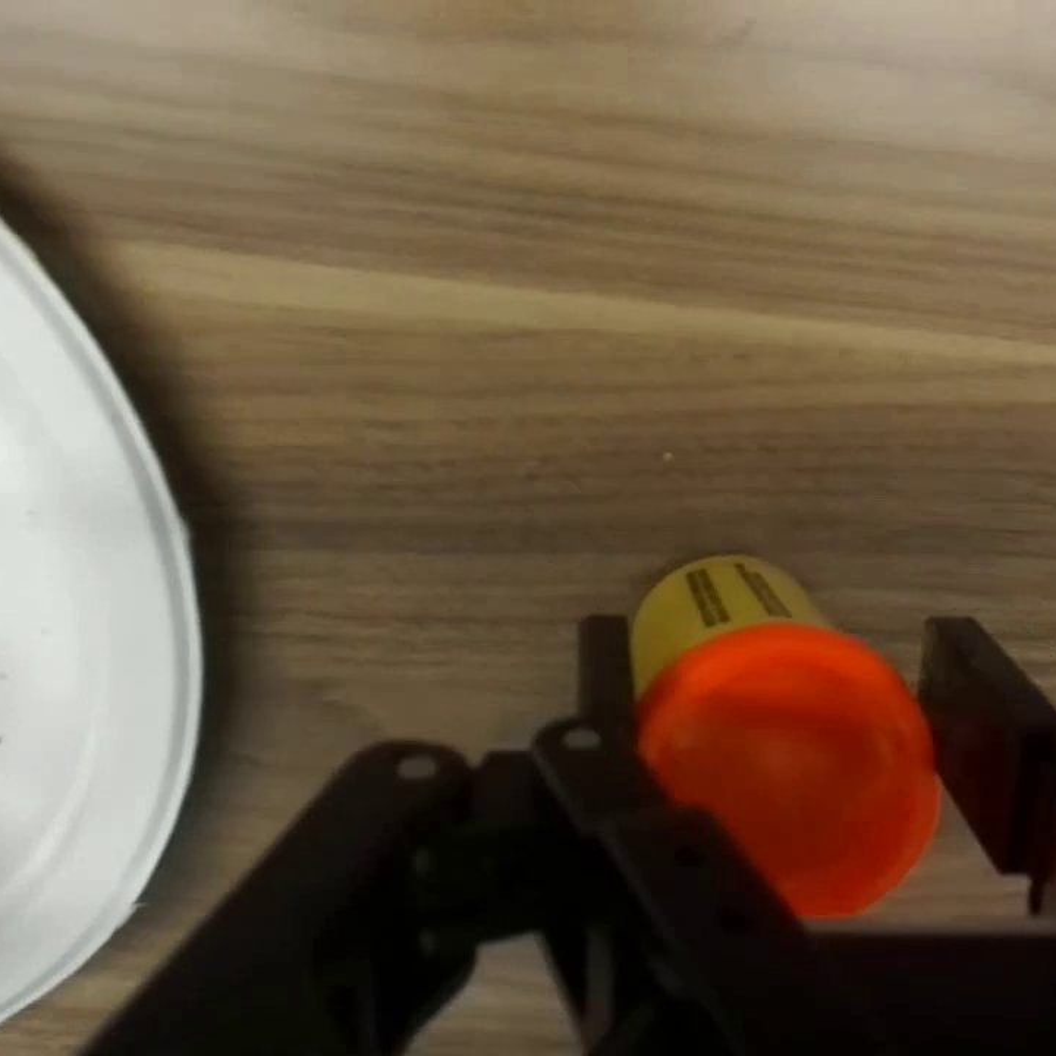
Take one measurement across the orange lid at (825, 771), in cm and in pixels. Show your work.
Actual size ≈ 4.7 cm
Edge pixels: (692, 648), (917, 857)
Size in pixels = sqrt((917 - 692)^2 + (857 - 648)^2) = 307 px
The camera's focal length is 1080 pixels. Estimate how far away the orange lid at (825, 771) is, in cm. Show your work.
Distance from the camera = focal length * actual size / size in pixels = 1080 * 4.7 / 307 = 16.5 cm
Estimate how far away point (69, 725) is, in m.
0.217
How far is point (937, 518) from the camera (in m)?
0.212
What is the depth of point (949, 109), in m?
0.188
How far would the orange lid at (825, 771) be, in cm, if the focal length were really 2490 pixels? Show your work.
Distance from the camera = focal length * actual size / size in pixels = 2490 * 4.7 / 307 = 38.1 cm
